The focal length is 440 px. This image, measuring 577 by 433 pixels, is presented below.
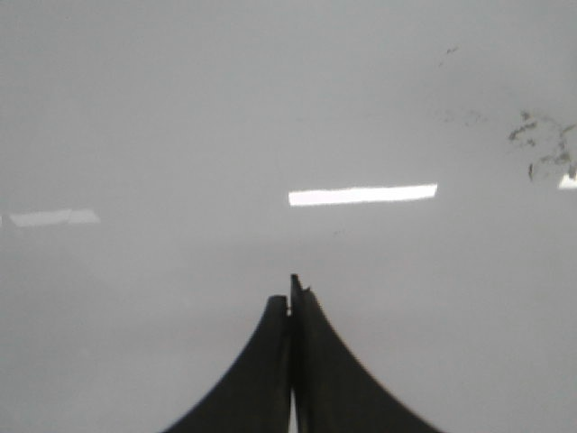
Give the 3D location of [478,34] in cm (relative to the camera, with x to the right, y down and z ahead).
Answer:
(16.4, -14.6, 38.2)

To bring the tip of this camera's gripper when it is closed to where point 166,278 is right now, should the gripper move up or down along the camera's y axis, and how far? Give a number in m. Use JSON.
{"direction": "down", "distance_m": 0.030}

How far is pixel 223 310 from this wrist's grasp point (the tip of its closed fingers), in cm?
27.2

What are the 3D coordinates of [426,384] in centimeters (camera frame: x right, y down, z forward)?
(11.2, 14.1, 35.4)

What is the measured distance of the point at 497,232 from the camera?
36.0 cm

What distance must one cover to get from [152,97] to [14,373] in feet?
0.890

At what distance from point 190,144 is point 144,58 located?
93mm

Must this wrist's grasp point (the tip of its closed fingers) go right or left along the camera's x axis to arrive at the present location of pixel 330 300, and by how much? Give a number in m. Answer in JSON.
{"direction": "right", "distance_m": 0.034}

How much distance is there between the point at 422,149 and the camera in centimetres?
37.5

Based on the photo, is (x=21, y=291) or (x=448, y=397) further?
(x=21, y=291)

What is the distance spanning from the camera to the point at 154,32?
0.410 metres

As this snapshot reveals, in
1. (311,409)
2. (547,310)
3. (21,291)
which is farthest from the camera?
(21,291)

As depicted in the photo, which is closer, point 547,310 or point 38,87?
point 547,310

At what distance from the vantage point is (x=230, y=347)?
0.372 metres

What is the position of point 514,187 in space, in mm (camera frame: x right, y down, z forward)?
(186, -15, 363)

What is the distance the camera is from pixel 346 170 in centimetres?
37.9

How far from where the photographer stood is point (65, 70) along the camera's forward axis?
41.5 cm

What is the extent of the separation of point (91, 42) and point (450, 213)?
1.166 feet

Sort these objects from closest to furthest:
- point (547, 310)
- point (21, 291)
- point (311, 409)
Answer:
point (311, 409) → point (547, 310) → point (21, 291)

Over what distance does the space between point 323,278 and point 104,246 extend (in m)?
0.194

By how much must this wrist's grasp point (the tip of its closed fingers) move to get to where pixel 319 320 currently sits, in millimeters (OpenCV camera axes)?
(4, -7, -20)

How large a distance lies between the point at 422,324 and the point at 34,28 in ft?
1.439

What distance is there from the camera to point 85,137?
0.406 m

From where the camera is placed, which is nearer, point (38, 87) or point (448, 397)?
point (448, 397)

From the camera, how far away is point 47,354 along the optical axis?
0.389m

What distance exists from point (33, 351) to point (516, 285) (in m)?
0.409

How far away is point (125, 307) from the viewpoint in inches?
15.18
